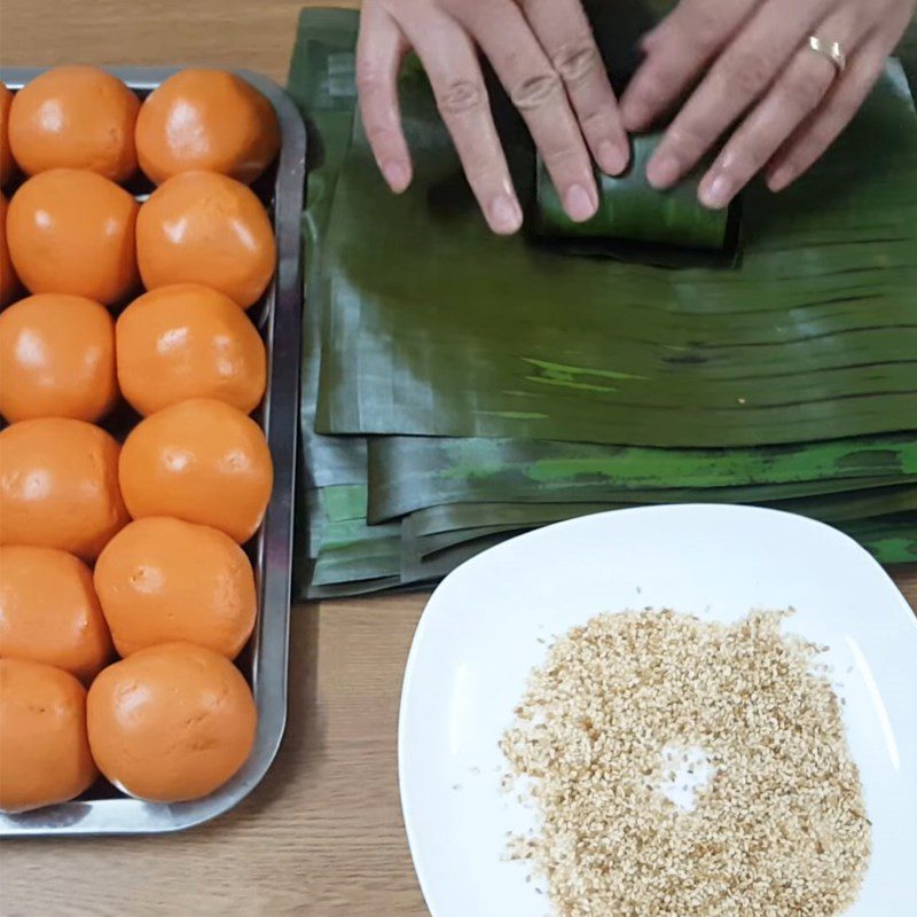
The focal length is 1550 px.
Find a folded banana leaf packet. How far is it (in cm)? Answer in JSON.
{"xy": [639, 217], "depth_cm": 64.0}
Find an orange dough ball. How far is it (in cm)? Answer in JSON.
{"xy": [171, 722], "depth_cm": 53.5}
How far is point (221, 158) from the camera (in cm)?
65.2
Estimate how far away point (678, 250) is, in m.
0.655
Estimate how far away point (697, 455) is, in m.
0.617
